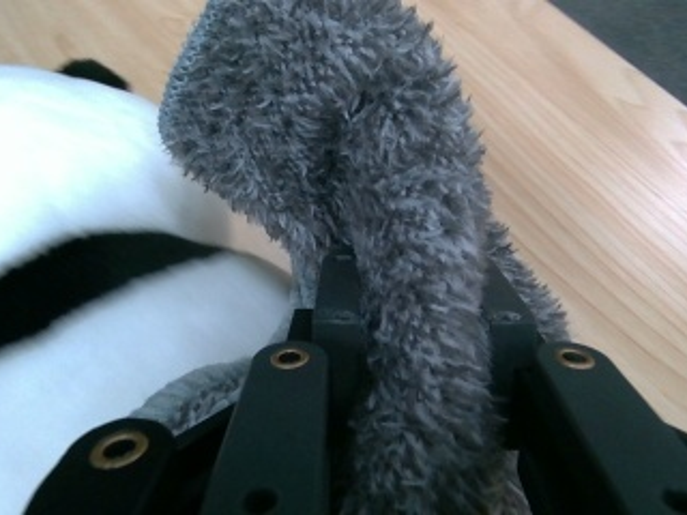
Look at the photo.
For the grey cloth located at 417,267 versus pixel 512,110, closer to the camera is the grey cloth located at 417,267.
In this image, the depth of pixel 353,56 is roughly 88 mm.
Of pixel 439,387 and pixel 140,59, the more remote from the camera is pixel 140,59.
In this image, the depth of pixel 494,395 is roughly 77 mm.
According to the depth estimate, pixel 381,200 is 86 mm from the camera.
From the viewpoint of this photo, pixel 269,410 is 61 mm away.
